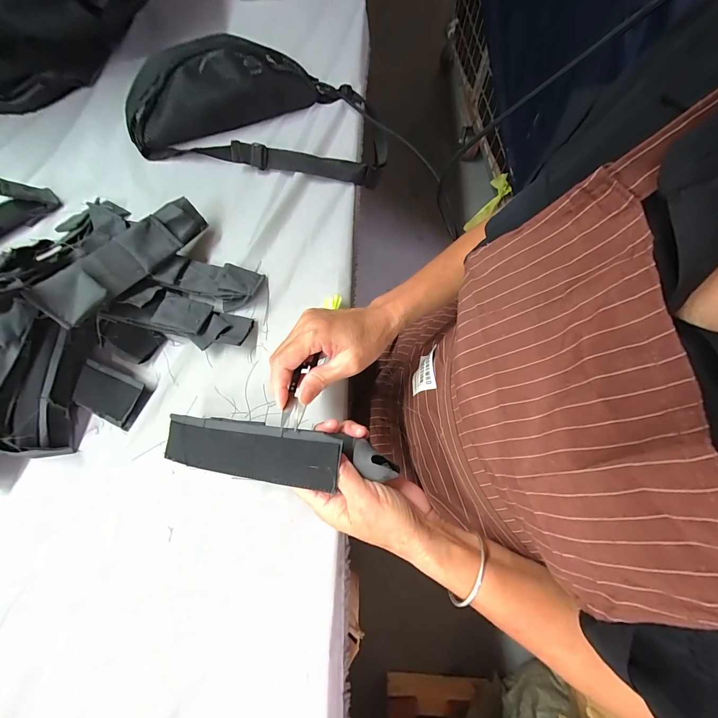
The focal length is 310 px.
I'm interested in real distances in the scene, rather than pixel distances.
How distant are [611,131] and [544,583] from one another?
322 millimetres

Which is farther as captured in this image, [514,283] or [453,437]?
[453,437]

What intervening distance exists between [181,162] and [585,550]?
2.055 feet

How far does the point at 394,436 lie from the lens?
0.390m

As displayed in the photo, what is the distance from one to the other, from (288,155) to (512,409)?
45.3cm

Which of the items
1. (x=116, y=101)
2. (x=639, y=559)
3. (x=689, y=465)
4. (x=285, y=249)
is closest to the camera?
(x=689, y=465)

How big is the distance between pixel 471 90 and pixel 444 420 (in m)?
1.397

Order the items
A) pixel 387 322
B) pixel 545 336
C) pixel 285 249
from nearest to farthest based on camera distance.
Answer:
pixel 545 336
pixel 387 322
pixel 285 249

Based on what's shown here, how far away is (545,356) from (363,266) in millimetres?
1239

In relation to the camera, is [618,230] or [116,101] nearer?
[618,230]

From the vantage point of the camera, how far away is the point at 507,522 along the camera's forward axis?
10.70 inches

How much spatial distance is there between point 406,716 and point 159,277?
3.666 feet

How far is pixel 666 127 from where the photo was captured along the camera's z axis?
139mm

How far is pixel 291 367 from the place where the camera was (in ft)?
0.863

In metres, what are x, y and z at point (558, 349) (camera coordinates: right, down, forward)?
(0.124, -0.006, 0.192)

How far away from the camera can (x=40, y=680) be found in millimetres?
266

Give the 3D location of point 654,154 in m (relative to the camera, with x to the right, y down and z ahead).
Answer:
(0.142, -0.098, 0.148)

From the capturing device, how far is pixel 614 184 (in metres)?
0.164

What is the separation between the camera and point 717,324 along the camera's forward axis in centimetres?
14.2

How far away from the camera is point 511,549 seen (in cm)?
27.6

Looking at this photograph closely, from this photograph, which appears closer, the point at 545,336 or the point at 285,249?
the point at 545,336

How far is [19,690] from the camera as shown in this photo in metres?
0.264

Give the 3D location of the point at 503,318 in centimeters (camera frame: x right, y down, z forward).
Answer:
(10.3, -2.9, 22.0)
